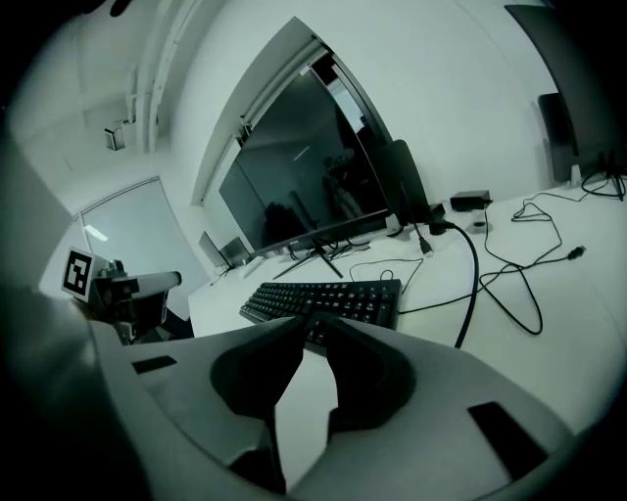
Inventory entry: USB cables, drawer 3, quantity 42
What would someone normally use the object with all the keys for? Typing on a computer
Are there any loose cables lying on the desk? Yes, black cables.
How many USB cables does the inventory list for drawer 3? The inventory lists 42 USB cables for drawer 3.
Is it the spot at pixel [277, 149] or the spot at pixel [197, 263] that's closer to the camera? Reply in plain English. It's the spot at pixel [277, 149].
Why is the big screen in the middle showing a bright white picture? It isn't; the big screen in the middle is dark.
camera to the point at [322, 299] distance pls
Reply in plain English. That's 26.2 cm.
